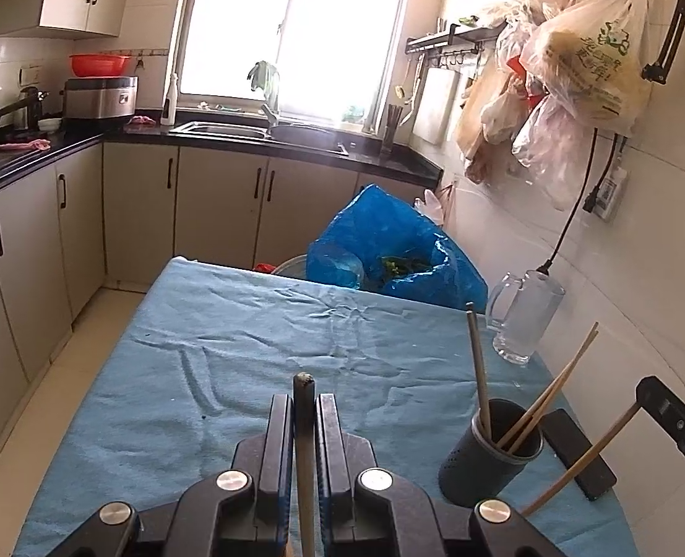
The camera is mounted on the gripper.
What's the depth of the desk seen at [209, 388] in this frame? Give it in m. I'd estimate 0.405 m.
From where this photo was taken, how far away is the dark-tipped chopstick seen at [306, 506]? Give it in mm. I'd say 124 mm.
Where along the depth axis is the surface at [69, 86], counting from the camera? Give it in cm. 113.8 cm.
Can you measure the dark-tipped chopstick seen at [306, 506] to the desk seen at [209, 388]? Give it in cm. My estimate is 31.7 cm.
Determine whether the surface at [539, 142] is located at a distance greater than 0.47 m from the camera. Yep
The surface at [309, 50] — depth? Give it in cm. Approximately 180.5 cm.
